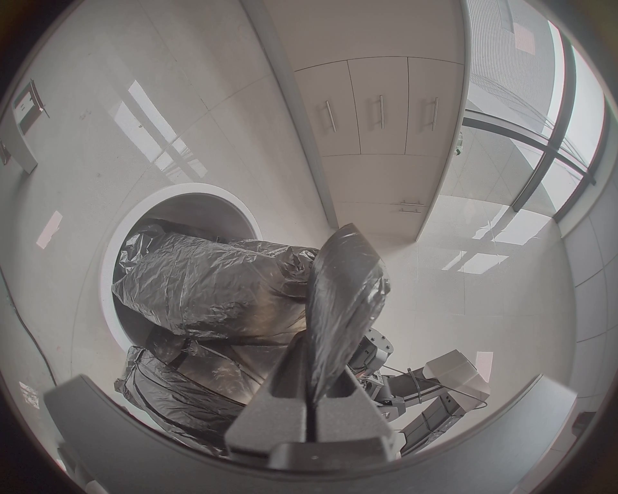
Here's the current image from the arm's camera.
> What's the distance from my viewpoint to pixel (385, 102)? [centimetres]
The depth is 50.3 cm.
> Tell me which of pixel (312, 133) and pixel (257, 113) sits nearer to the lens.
That's pixel (257, 113).
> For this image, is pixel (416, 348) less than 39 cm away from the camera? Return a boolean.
false
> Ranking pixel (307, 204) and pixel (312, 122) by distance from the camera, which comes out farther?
I'd go with pixel (307, 204).
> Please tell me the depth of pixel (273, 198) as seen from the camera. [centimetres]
Its depth is about 70.0 cm.
